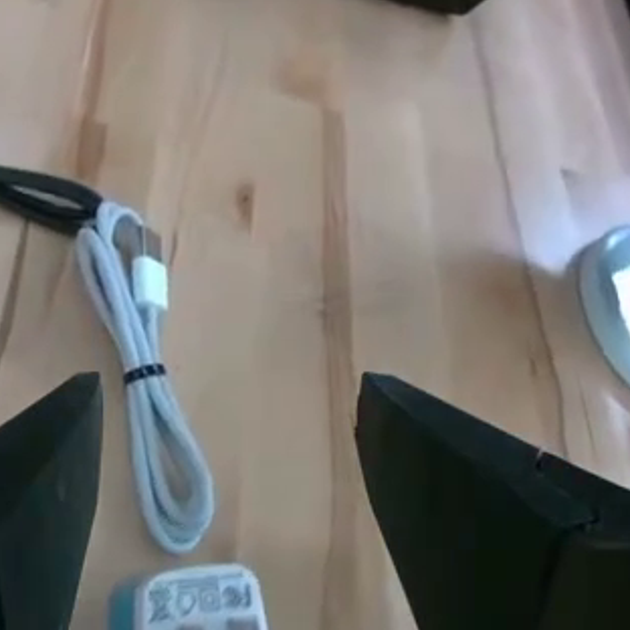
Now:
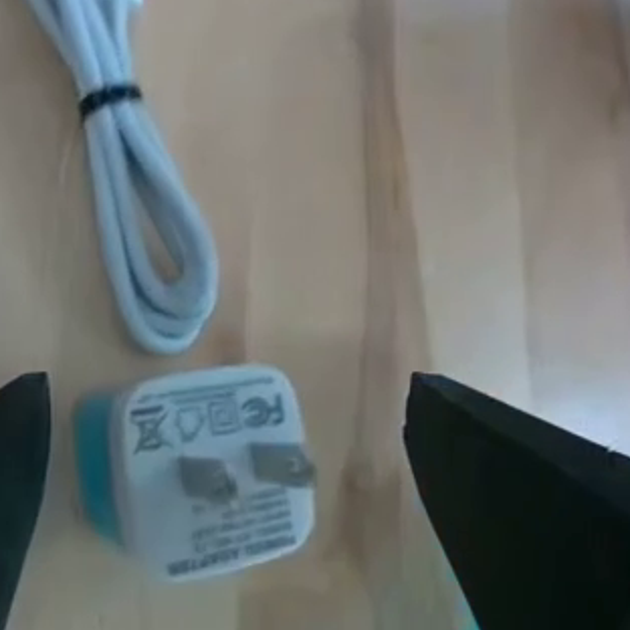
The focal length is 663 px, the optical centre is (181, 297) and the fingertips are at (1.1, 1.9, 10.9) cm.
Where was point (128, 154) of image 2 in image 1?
[154, 411]
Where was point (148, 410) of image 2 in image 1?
[160, 592]
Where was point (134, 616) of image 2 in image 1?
out of view
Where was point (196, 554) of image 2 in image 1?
out of view
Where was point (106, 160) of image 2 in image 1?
[139, 415]
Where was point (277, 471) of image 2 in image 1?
out of view
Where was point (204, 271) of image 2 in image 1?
[204, 493]
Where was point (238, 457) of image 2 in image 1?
[218, 628]
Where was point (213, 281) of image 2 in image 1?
[209, 501]
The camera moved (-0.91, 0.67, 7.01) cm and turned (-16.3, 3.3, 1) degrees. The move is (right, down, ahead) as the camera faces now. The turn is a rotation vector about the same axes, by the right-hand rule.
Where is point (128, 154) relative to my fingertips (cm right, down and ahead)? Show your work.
Match in image 1: (154, 411)
Lens distortion: small
With the camera's turn undone = (154, 411) rotated by (16.3, -3.3, -1) degrees = (116, 222)
Disparity in y = 222 - 154 = 68 px
Pixels from centre = 222 - 297 = -75 px
Depth = (focal length * move down - pixels from centre * move ahead) / disparity = (663 * 0.67 - (-75) * 7.01) / 68 = (444.21 - (-525.75)) / 68 = 969.96 / 68 = 14.3 cm
Right of the camera = (x - centre x) * depth / focal length = (128 - 181) * 14.3 / 663 = -1.1 cm
Down from the camera = (y - centre y) * depth / focal length = (154 - 297) * 14.3 / 663 = -3.1 cm
From the fingertips = (right, down, depth) - fingertips = (-1.1, -3.1, 14.3) - (1.1, 1.9, 10.9) = (-2.2, -5.0, 3.4) cm
If I closed now, would that point be between the fingertips? no
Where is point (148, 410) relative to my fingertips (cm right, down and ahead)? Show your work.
Match in image 1: (160, 592)
Lens distortion: small, but the shift is too small to rely on once the turn is undone
Depth ~ 10.8 cm
Right of the camera = (x - centre x) * depth / focal length = (148 - 181) * 10.8 / 663 = -0.5 cm
Down from the camera = (y - centre y) * depth / focal length = (410 - 297) * 10.8 / 663 = 1.8 cm
From the fingertips = (right, down, depth) - fingertips = (-0.5, 1.8, 10.8) - (1.1, 1.9, 10.9) = (-1.6, -0.1, -0.1) cm
If I closed now, would that point be between the fingertips? yes
